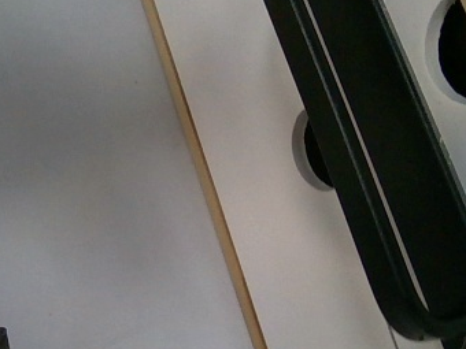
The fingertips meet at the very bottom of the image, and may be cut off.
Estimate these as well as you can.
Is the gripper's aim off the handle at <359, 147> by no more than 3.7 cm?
no
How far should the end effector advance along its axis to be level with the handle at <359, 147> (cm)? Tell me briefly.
The handle at <359, 147>: 9.6 cm.
